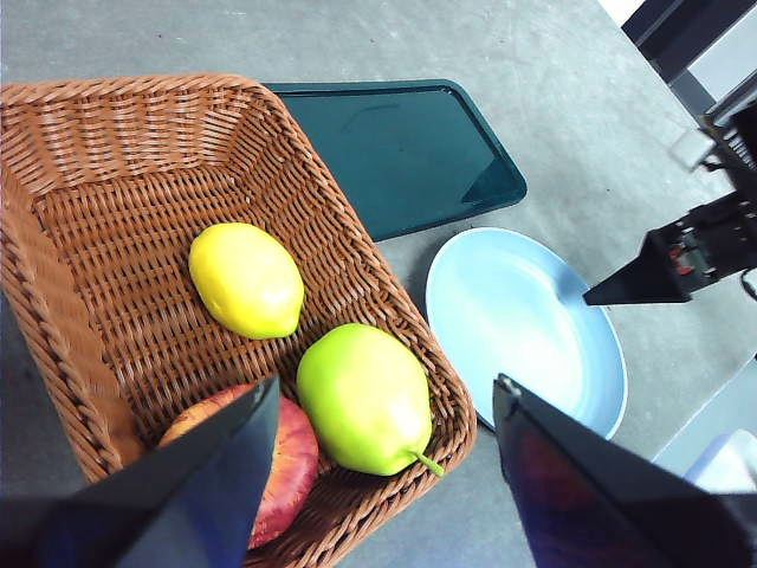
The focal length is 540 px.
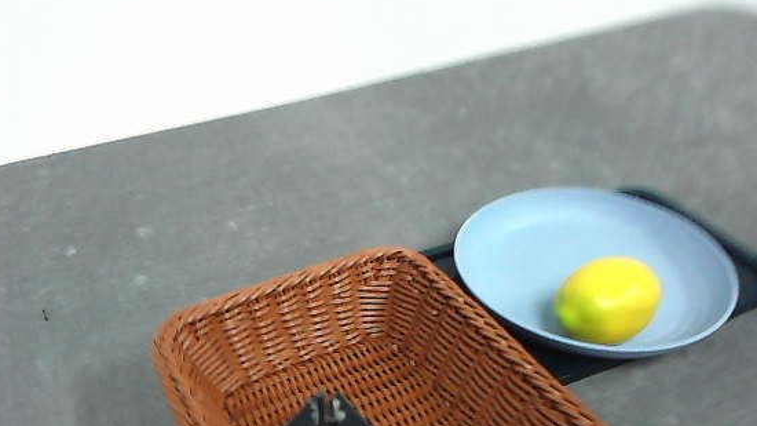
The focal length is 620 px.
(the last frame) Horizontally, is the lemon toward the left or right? Right.
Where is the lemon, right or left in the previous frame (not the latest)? Left.
